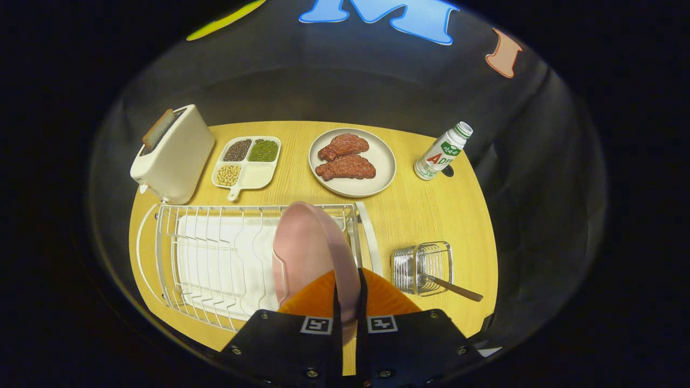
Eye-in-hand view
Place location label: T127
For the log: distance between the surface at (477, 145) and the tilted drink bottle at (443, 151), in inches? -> 18.1 in
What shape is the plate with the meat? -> The plate with the meat is round.
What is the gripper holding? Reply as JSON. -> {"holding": "pink dish"}
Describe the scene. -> A light wooden table stands in front of a dark backdrop with large colourful letters on it. On the table are a toaster, a divided dish of small grains or beans, a plate with two pieces of meat, a bottle, a wire rack and a small wire basket. A gripper reaches in from the bottom with a pink dish at the rack.
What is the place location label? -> It is T127.
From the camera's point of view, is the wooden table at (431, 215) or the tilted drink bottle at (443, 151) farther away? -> The wooden table
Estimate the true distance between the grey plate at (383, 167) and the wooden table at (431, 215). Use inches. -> 6.8 in
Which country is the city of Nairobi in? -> Nairobi is in Kenya.
